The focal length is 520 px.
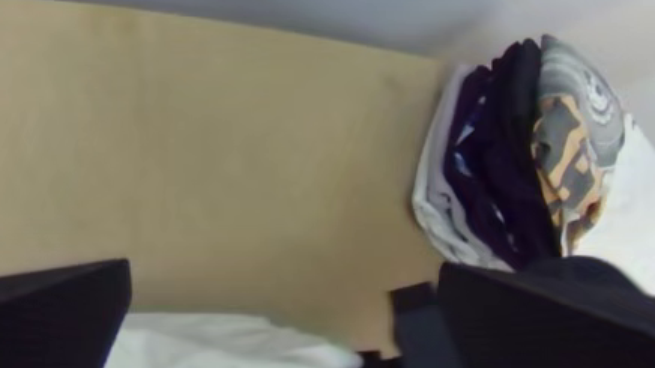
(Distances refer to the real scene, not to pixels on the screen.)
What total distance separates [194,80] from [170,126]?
0.046 metres

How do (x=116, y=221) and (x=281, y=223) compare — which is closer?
(x=116, y=221)

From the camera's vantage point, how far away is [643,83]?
1.675 m

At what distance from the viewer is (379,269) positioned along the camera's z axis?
475 millimetres

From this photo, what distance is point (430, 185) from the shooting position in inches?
19.95

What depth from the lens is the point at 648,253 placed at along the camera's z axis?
0.521 m

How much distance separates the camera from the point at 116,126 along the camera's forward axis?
1.078 feet

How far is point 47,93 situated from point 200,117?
0.118 m

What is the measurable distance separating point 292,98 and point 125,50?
15.5 centimetres

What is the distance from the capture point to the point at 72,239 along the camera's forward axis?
11.51 inches

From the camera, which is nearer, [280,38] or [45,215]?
[45,215]

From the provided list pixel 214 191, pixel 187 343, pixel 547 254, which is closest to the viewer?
pixel 187 343

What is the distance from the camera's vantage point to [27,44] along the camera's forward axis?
0.958ft

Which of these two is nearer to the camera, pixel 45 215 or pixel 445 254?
pixel 45 215

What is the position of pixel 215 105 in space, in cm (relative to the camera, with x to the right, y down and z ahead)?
(-8.6, -6.0, 38.9)

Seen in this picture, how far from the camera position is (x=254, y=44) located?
1.414ft

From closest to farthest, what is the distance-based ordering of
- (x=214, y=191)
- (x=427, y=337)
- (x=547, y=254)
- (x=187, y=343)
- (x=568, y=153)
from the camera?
(x=427, y=337), (x=187, y=343), (x=214, y=191), (x=568, y=153), (x=547, y=254)

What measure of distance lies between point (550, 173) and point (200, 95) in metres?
0.301

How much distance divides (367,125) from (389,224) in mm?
99

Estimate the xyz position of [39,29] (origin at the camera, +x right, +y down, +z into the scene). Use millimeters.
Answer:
(-193, -102, 300)

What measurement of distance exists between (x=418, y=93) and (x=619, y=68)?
1188 millimetres

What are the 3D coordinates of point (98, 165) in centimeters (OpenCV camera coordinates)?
(-14.9, -1.0, 31.5)

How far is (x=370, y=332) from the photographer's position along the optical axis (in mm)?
450
